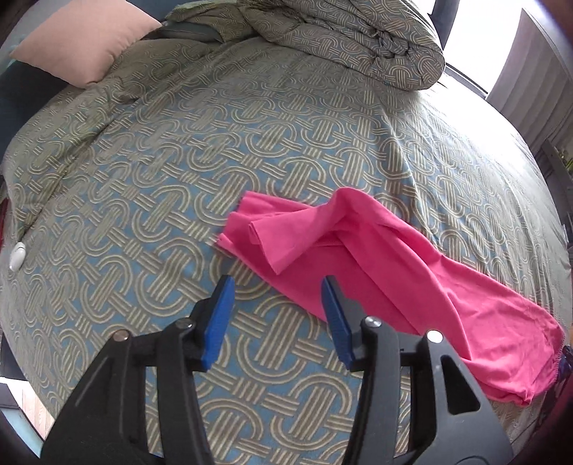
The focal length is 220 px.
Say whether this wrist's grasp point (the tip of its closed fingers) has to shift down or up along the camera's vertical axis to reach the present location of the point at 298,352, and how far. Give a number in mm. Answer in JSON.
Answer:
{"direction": "down", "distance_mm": 76}

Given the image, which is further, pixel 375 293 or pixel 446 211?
pixel 446 211

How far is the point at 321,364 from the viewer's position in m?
0.17

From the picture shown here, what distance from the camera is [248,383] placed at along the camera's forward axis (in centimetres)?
15.8

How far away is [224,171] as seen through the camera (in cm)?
26.7

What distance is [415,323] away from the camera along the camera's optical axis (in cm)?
17.8

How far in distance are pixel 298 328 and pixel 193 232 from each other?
0.481 feet

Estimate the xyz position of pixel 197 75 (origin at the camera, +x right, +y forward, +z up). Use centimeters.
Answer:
(-18.2, 38.4, 34.5)

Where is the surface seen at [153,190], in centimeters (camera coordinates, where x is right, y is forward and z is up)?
(-16.1, 24.9, 4.9)

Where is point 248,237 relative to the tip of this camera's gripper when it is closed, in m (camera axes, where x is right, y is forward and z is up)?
(-0.029, 0.083, 0.026)

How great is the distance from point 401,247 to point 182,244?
0.735ft

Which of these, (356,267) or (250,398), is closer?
(250,398)

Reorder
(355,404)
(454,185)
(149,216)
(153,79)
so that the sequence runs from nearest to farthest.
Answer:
(355,404), (149,216), (454,185), (153,79)

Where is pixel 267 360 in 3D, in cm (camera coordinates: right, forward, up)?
(-1.0, 17.0, -11.7)

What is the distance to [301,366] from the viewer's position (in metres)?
0.17

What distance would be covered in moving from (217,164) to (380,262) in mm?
228

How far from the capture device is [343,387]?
0.15 metres

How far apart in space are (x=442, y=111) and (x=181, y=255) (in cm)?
68.9

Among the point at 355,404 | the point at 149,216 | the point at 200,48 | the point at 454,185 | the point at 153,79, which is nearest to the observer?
the point at 355,404

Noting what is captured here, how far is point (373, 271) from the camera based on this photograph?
0.20 m

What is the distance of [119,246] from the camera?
0.689 feet

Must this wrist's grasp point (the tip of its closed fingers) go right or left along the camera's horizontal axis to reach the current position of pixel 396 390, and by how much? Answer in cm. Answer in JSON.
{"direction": "right", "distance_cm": 3.5}

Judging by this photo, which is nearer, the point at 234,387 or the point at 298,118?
the point at 234,387

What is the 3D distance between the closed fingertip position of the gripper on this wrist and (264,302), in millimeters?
75

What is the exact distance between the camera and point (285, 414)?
0.468 feet

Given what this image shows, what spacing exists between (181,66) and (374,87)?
18.86 inches

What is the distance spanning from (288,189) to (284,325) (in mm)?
153
